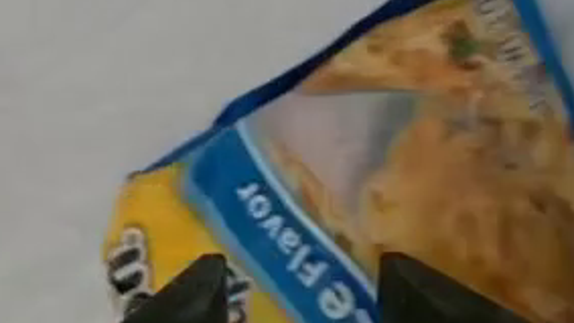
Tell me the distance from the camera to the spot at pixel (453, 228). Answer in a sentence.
Along the camera's viewing axis, the spot at pixel (453, 228) is 10.9 cm out.

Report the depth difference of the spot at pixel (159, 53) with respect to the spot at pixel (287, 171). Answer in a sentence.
Relative to the camera, the spot at pixel (159, 53) is deeper than the spot at pixel (287, 171) by 5.4 cm.

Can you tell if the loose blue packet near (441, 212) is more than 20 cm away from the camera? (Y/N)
N

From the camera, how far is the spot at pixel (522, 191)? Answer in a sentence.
Seen from the camera, the spot at pixel (522, 191) lies at a depth of 10.6 cm.

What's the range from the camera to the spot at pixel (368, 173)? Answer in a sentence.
The spot at pixel (368, 173) has a depth from the camera of 11.7 cm.

